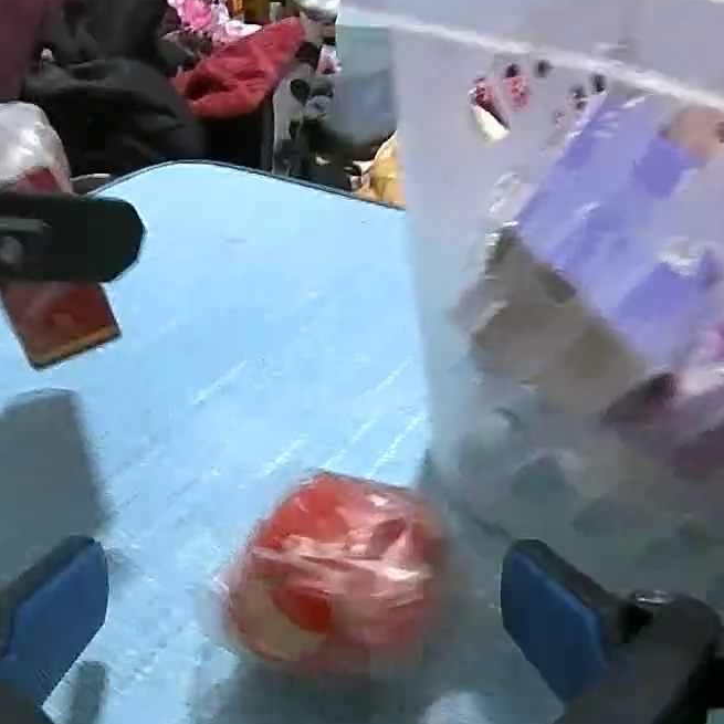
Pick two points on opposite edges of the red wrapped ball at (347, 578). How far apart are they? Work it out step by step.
Physical span: about 3.3 cm
Opposite edges: (240, 556), (438, 598)
Span in pixels = sqrt((438 - 240)^2 + (598 - 556)^2) = 202 px
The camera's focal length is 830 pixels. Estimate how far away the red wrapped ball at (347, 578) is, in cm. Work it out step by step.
Depth = focal length * physical span / span in pixels = 830 * 3.3 / 202 = 13.6 cm
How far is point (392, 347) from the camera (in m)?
0.25
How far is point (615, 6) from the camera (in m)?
0.10
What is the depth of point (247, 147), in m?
0.99
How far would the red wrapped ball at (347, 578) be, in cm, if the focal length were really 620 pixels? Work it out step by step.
Depth = focal length * physical span / span in pixels = 620 * 3.3 / 202 = 10.1 cm
